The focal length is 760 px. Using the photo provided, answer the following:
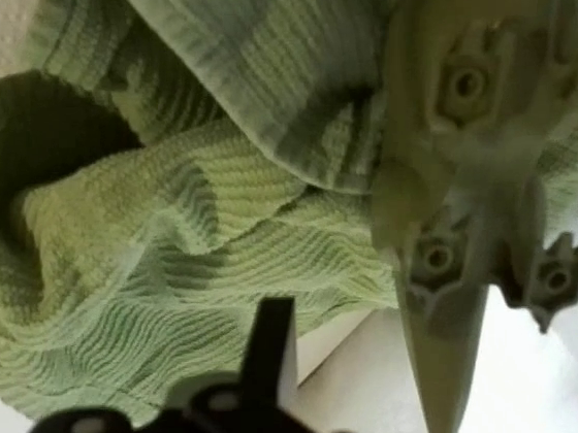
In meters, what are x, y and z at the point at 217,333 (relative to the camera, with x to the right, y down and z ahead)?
(-0.029, 0.048, 0.309)

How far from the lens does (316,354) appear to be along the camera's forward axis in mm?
348

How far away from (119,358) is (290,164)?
0.135 m

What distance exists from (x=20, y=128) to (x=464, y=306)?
0.424 ft

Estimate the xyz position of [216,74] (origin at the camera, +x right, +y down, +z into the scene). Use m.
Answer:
(-0.014, -0.029, 0.157)

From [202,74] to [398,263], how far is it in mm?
64

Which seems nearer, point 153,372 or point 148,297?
point 148,297

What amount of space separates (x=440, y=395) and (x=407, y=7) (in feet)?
0.316

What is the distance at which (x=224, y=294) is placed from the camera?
250mm

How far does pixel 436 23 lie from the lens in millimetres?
160

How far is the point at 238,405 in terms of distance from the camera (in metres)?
0.115

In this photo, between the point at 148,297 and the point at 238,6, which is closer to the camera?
the point at 238,6

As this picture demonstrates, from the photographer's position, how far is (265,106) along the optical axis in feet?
0.553

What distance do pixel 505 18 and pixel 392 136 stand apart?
0.040m

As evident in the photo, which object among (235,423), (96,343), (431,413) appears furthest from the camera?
(96,343)

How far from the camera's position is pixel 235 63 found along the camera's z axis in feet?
0.516

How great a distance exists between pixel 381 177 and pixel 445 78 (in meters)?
0.038

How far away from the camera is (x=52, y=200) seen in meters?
0.199

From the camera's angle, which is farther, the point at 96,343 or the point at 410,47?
the point at 96,343

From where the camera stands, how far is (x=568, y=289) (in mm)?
180

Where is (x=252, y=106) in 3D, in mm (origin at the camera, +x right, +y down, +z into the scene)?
(-8, -24, 166)

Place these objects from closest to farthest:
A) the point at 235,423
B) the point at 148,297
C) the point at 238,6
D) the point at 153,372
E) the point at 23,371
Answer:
the point at 235,423 < the point at 238,6 < the point at 23,371 < the point at 148,297 < the point at 153,372

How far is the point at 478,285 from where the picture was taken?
178 mm
